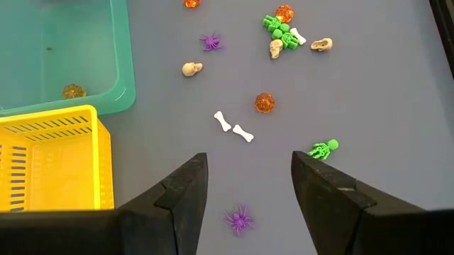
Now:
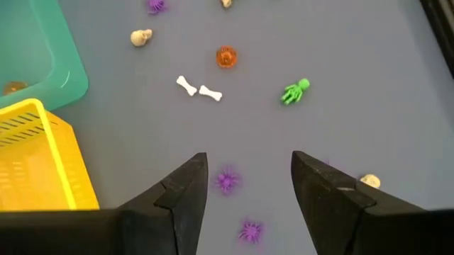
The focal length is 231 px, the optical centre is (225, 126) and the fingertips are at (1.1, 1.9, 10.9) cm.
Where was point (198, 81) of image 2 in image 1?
[234, 119]
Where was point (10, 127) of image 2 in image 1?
[61, 125]
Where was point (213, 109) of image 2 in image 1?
[242, 148]
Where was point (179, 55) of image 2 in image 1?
[222, 92]
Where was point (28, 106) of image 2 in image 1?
[83, 111]
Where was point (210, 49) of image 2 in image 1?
[251, 92]
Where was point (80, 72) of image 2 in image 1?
[132, 90]
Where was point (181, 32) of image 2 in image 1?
[228, 72]
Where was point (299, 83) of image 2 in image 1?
[328, 143]
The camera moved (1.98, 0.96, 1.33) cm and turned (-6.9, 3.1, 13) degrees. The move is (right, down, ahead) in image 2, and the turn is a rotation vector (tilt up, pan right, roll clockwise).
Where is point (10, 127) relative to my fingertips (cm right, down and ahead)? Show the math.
Same point in image 1: (61, 125)
Lens distortion: small
With the camera's turn undone = (61, 125) rotated by (6.9, -3.1, -13) degrees = (43, 137)
Shift in x = 43 - 10 = 33 px
Pixels from centre = 43 - 225 = -182 px
Depth = (focal length * move right - pixels from centre * move ahead) / shift = (231 * 1.98 - (-182) * 1.33) / 33 = (457.38 - (-242.06)) / 33 = 699.44 / 33 = 21.2 cm
Right of the camera ≈ -19.9 cm
Down from the camera ≈ 0.1 cm
Offset = (right, down, depth) - fingertips = (-19.9, 0.1, 21.2) - (1.1, 1.9, 10.9) = (-21.0, -1.8, 10.3) cm
Would closing now pinch that exact spot? no
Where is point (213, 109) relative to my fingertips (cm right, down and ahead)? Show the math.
Same point in image 1: (242, 148)
Lens distortion: small
With the camera's turn undone = (242, 148) rotated by (6.9, -3.1, -13) degrees = (231, 117)
Shift in x = 231 - 213 = 18 px
Pixels from centre = 231 - 225 = 6 px
Depth = (focal length * move right - pixels from centre * move ahead) / shift = (231 * 1.98 - 6 * 1.33) / 18 = (457.38 - 7.98) / 18 = 449.4 / 18 = 25.0 cm
Right of the camera = (x - centre x) * depth / focal length = (213 - 225) * 25.0 / 231 = -1.3 cm
Down from the camera = (y - centre y) * depth / focal length = (109 - 126) * 25.0 / 231 = -1.8 cm
Offset = (right, down, depth) - fingertips = (-1.3, -1.8, 25.0) - (1.1, 1.9, 10.9) = (-2.4, -3.7, 14.1) cm
Would closing now pinch that exact spot? no
